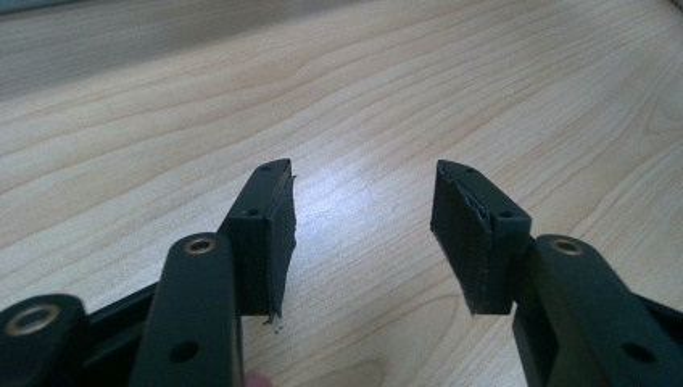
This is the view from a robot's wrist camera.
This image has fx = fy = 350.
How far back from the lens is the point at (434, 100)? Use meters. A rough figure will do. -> ~0.18 meters
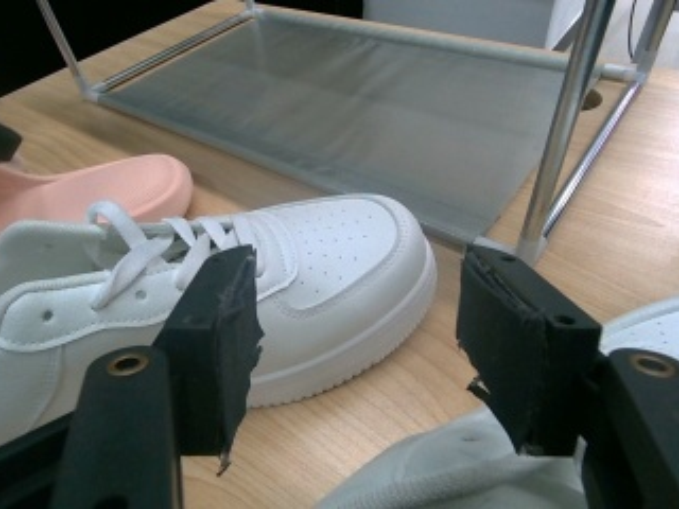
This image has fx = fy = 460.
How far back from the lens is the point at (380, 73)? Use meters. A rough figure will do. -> ~0.46 meters
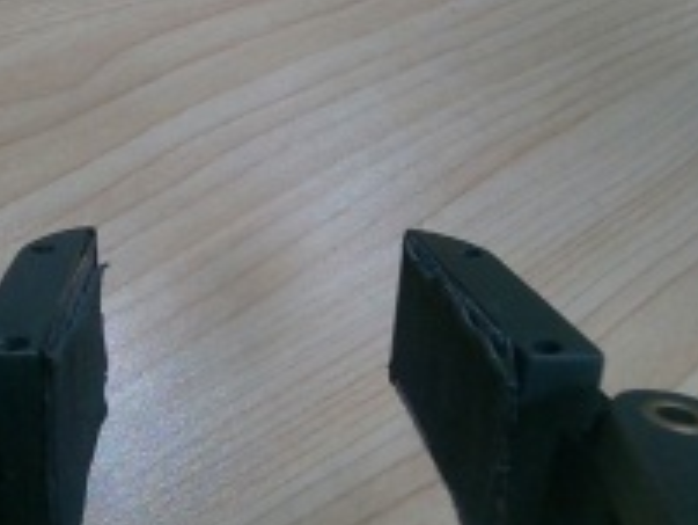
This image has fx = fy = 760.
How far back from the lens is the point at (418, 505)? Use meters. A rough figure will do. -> ~0.15 meters
